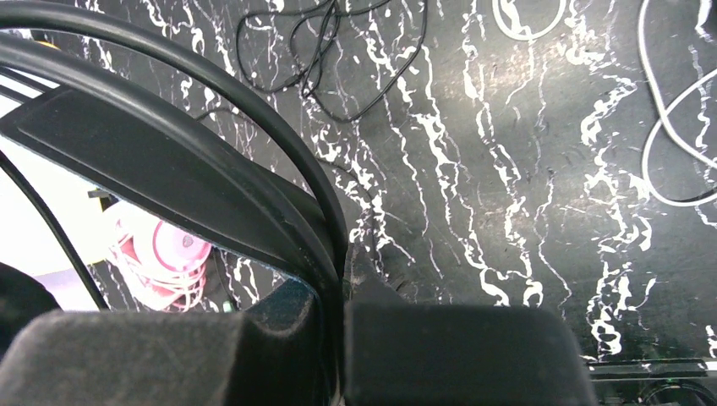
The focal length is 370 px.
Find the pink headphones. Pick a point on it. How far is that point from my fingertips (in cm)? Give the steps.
Where the fingertips would meet: at (339, 250), depth ≈ 14.9 cm
Pink headphones: at (157, 255), depth ≈ 49.1 cm
Ahead = object depth - fingertip depth = 49.1 - 14.9 = 34.2 cm
Right of the fingertips ≈ -26.3 cm
Down from the fingertips ≈ 4.8 cm
Straight-line distance = sqrt(ahead^2 + right^2 + down^2) = sqrt(34.2^2 + (-26.3)^2 + 4.8^2) = 43.4 cm
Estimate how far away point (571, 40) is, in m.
0.349
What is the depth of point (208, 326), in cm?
3.3
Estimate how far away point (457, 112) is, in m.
0.402
